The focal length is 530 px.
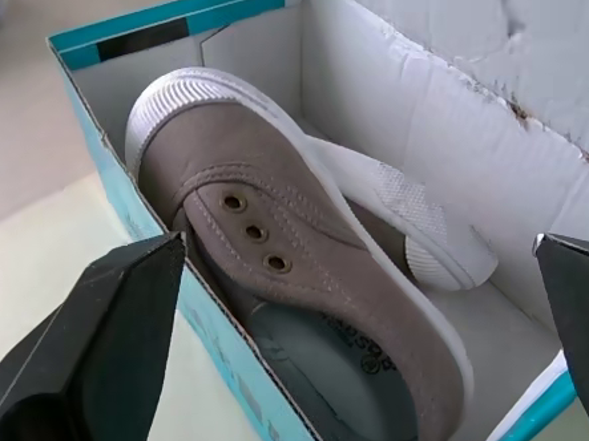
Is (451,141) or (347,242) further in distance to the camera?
(451,141)

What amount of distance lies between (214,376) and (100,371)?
0.499ft

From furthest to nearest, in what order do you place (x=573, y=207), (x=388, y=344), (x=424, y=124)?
(x=424, y=124)
(x=573, y=207)
(x=388, y=344)

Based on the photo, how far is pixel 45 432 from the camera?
6.1cm

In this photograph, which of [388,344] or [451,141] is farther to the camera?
[451,141]

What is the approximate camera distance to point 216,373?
21.2cm

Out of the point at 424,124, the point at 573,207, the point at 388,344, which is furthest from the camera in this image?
the point at 424,124

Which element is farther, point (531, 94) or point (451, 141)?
point (451, 141)

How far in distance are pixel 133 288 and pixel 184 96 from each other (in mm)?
138

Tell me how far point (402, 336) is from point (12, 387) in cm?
11.7

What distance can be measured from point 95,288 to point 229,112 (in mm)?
133

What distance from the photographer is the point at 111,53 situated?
0.235 metres

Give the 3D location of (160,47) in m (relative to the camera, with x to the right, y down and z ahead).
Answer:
(-0.062, -0.080, 0.244)

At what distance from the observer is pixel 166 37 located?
24.3 cm

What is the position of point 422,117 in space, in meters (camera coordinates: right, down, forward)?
(0.058, -0.047, 0.236)

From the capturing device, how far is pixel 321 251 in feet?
0.562

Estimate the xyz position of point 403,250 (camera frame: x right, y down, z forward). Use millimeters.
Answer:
(47, 13, 223)

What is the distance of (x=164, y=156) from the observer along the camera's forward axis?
0.644 feet

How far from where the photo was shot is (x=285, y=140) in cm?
19.4

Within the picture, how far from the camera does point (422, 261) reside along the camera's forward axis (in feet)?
0.720

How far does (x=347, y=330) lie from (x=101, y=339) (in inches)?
4.34

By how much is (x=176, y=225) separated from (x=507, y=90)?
132 millimetres

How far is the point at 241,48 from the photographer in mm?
267
